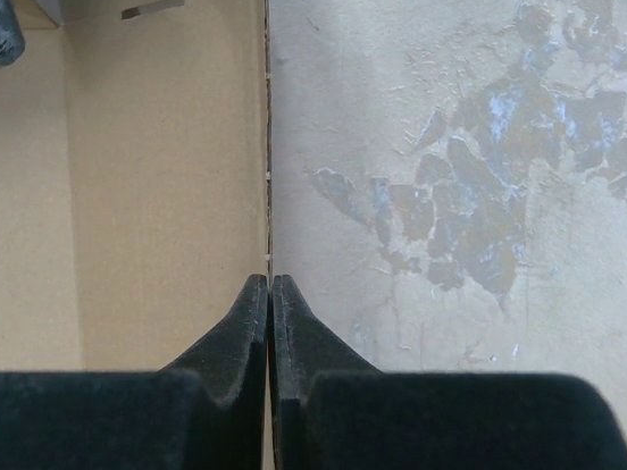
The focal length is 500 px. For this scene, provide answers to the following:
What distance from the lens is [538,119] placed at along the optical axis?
0.814 feet

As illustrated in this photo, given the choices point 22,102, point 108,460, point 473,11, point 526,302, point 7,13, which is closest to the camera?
point 108,460

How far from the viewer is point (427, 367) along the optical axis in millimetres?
254

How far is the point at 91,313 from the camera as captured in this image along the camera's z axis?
0.691 feet

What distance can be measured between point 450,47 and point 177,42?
12.6 centimetres

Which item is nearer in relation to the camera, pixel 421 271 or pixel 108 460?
pixel 108 460

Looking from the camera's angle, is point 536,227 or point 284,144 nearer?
point 284,144

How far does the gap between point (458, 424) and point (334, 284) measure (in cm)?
20.7

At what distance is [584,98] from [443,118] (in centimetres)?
7.3

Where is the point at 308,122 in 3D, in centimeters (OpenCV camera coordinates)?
(-0.3, -5.2, 22.8)

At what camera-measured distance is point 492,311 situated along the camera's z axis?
25.7cm

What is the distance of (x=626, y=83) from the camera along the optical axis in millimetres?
254

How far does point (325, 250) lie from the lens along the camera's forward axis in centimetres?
23.7

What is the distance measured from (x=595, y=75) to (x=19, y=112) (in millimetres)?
269

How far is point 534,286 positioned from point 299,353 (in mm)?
207

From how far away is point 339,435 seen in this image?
3.2 cm

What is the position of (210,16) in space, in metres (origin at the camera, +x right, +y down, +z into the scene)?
(-0.043, -0.090, 0.200)

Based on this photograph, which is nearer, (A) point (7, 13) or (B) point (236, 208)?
(A) point (7, 13)

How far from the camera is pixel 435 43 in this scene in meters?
0.234

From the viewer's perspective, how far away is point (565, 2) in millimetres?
243

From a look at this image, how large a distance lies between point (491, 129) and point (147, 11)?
166 mm

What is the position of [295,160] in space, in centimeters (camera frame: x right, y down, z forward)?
(-0.9, -3.4, 22.9)

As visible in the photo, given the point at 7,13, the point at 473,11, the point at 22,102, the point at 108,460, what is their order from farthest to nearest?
1. the point at 473,11
2. the point at 22,102
3. the point at 7,13
4. the point at 108,460
